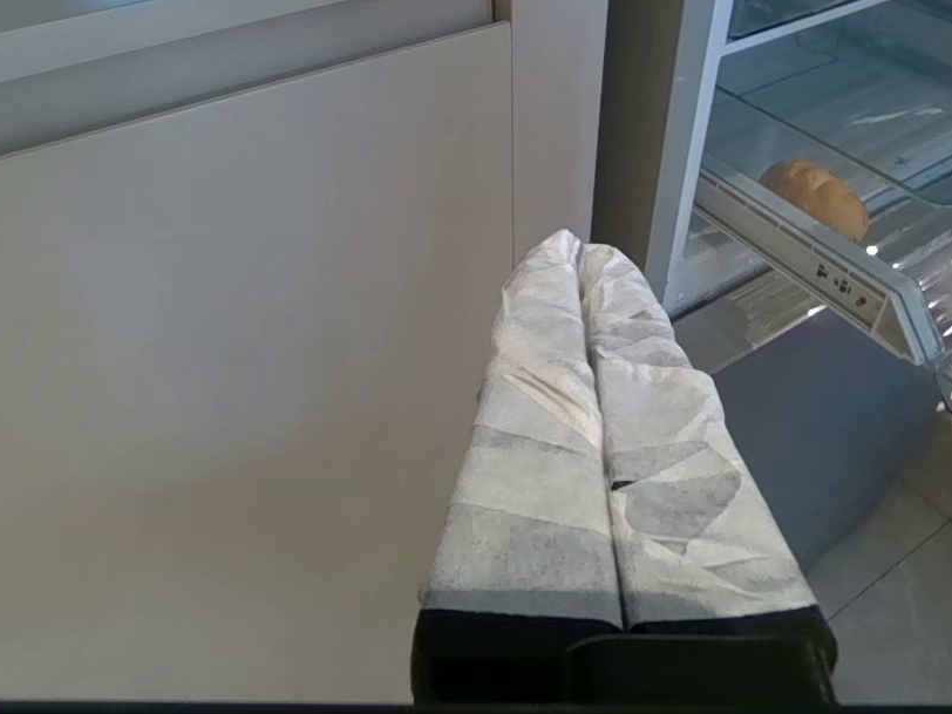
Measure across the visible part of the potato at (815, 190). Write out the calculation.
Physical size ≈ 8.3 cm
Opposite edges: (776, 165), (868, 224)
Size in the image = √((868 - 776)² + (224 - 165)²) = 109 px
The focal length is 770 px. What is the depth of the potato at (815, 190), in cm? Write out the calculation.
Distance from the camera = focal length · physical size / size in the image = 770 · 8.3 / 109 = 58.6 cm
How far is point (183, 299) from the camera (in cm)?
40.9
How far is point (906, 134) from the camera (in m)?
0.782
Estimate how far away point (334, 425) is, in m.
0.534
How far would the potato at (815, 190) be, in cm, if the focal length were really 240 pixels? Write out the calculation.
Distance from the camera = focal length · physical size / size in the image = 240 · 8.3 / 109 = 18.3 cm
